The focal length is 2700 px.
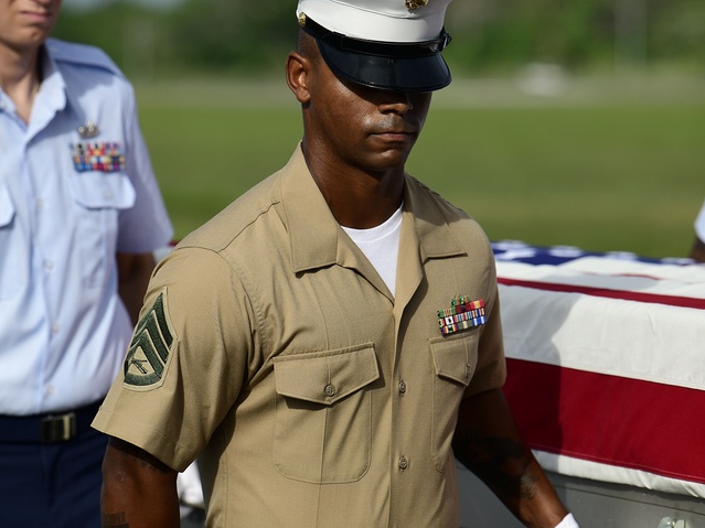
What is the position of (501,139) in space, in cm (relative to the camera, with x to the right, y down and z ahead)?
(402, -336, 7274)

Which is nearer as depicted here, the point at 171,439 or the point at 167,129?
the point at 171,439

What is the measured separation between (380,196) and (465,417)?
0.66 m

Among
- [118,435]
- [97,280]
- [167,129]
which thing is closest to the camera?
[118,435]

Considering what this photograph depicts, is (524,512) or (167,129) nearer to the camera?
(524,512)

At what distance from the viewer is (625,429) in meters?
4.89

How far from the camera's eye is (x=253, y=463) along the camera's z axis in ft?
13.2

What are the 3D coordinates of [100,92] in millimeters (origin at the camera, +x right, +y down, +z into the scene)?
(-612, -419, 6549)

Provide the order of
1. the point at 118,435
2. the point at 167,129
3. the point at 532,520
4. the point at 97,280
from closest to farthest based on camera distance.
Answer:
the point at 118,435, the point at 532,520, the point at 97,280, the point at 167,129

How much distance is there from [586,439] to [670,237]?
28.9 meters

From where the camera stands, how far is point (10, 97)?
6.16 meters

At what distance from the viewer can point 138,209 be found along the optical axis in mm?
6663

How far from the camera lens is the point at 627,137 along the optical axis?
72.6 m

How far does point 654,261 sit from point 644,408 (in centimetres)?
172

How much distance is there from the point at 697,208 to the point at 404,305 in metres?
37.5

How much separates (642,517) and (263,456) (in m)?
1.07

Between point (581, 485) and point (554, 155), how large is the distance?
60.2 m

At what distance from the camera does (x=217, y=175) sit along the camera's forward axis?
178 ft

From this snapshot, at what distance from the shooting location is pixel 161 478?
3989mm

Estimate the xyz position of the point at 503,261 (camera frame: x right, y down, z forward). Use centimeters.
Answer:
(35, -1, 619)

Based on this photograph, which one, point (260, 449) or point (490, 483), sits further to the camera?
point (490, 483)

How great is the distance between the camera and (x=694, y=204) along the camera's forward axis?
145 ft

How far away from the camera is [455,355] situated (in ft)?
14.0
